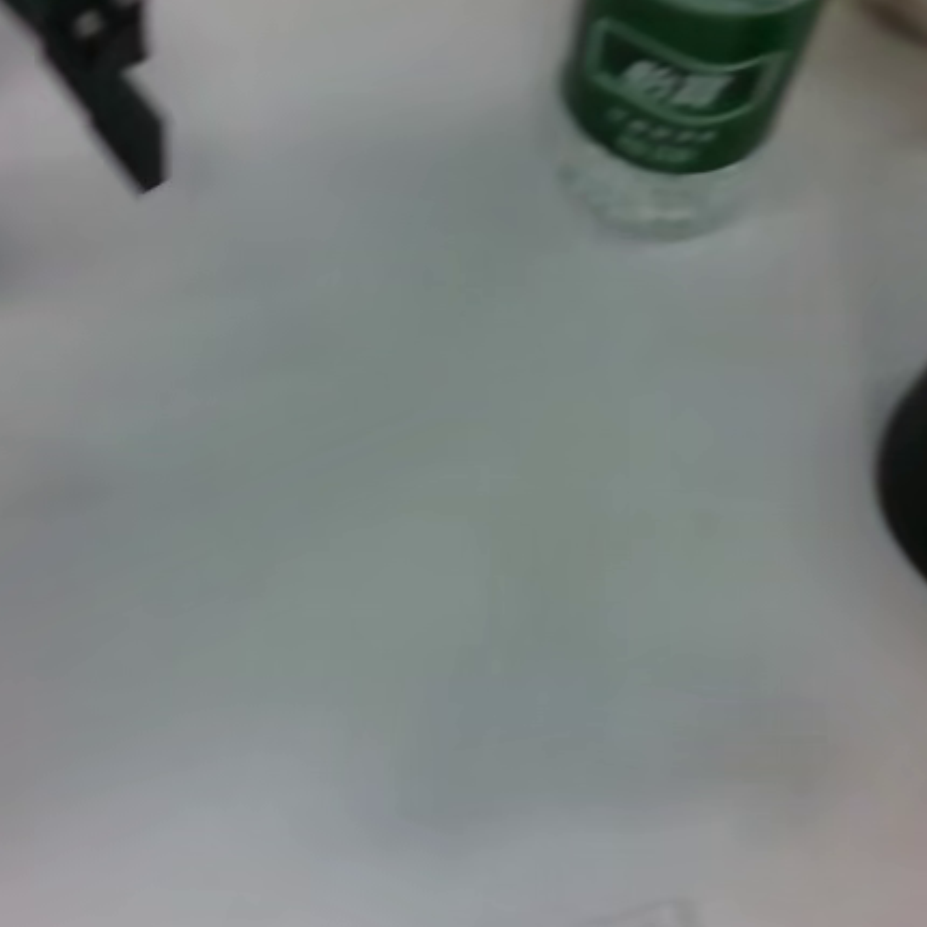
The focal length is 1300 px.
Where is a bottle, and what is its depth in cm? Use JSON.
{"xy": [680, 72], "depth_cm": 30.0}
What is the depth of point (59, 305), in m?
0.334
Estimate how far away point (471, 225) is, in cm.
35.4
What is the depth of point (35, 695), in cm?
29.0
